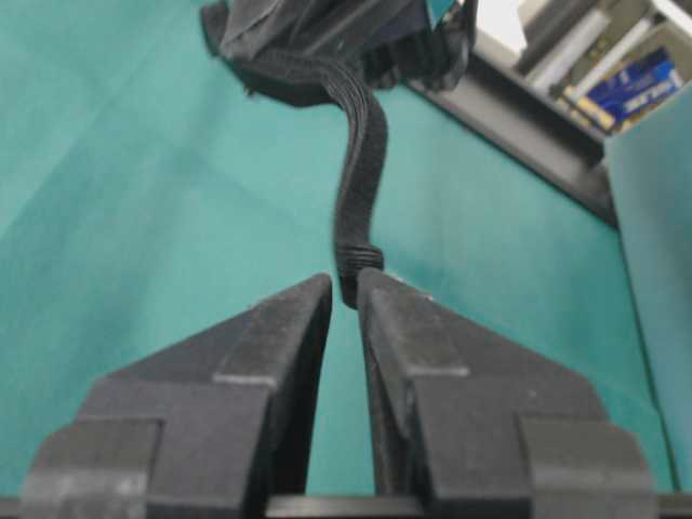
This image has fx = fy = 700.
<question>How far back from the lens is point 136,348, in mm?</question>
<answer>100 mm</answer>
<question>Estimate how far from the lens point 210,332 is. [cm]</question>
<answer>11.3 cm</answer>
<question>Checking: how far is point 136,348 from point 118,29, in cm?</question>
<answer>41.7 cm</answer>
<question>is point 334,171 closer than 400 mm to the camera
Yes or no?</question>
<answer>No</answer>
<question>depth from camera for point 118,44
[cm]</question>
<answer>45.3 cm</answer>
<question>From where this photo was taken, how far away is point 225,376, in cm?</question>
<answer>9.1 cm</answer>
